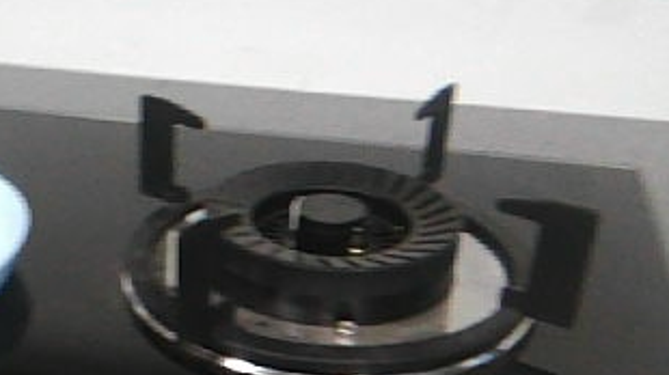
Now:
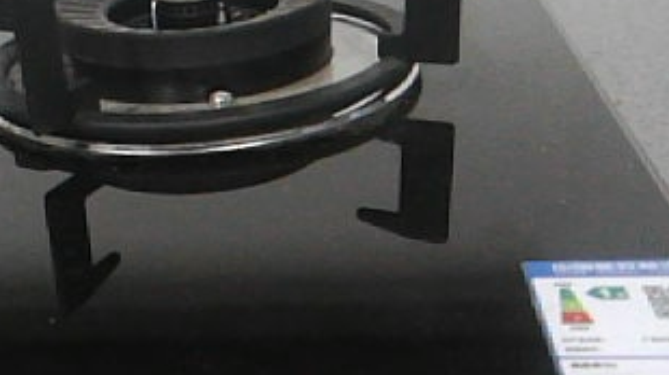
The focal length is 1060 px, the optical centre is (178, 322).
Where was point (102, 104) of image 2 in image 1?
[237, 314]
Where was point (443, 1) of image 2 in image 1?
[566, 274]
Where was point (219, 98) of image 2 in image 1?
[344, 326]
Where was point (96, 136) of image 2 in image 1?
[228, 352]
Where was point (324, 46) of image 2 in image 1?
[447, 274]
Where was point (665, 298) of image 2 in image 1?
out of view
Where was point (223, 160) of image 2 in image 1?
out of view
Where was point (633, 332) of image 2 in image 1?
out of view
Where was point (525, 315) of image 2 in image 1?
out of view
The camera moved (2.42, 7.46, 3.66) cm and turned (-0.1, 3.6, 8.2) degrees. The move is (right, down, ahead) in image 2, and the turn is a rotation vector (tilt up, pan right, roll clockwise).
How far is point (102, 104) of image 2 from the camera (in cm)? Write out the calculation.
Same point in image 1: (237, 314)
Lens distortion: small
Without the rotation = (237, 314) rotated by (0.1, -3.6, -8.2) degrees = (169, 309)
Shift in y = 309 - 104 = 205 px
Pixels from centre = 309 - 322 = -13 px
Depth = (focal length * move down - pixels from centre * move ahead) / shift = (1060 * 7.46 - (-13) * 3.66) / 205 = (7907.6 - (-47.58)) / 205 = 7955.18 / 205 = 38.8 cm
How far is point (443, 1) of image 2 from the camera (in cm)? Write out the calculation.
Same point in image 1: (566, 274)
Lens distortion: small
Without the rotation = (566, 274) rotated by (0.1, -3.6, -8.2) degrees = (482, 224)
Shift in y = 224 - 1 = 223 px
Pixels from centre = 224 - 322 = -98 px
Depth = (focal length * move down - pixels from centre * move ahead) / shift = (1060 * 7.46 - (-98) * 3.66) / 223 = (7907.6 - (-358.68)) / 223 = 8266.28 / 223 = 37.1 cm
